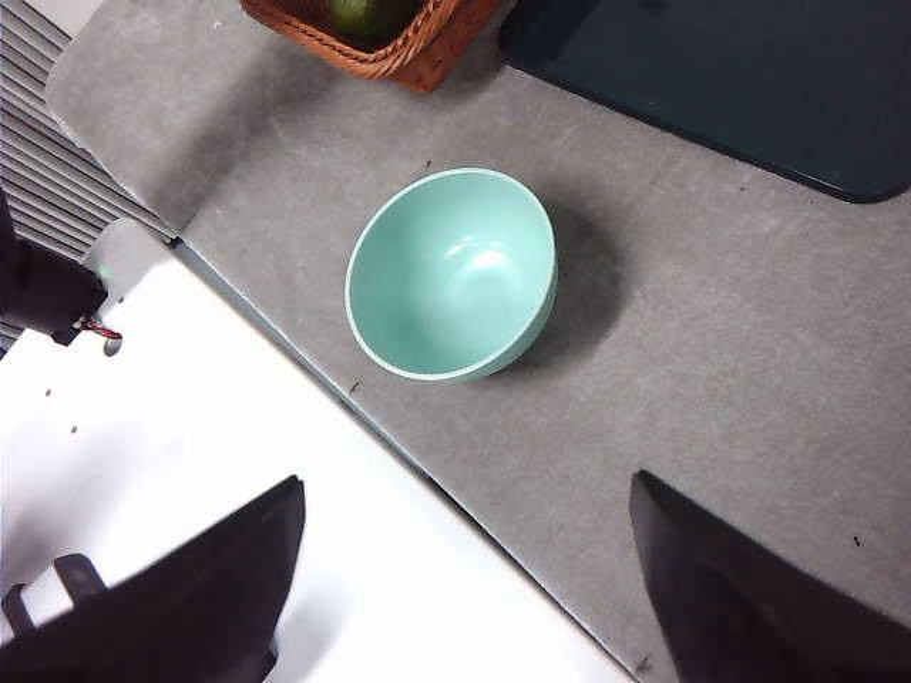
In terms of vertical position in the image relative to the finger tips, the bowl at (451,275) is further up.
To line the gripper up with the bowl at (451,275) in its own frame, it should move 0.4 inches left and 1.3 inches down.
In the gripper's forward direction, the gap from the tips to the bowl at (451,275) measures 10.8 inches.
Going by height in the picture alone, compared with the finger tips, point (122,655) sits lower.
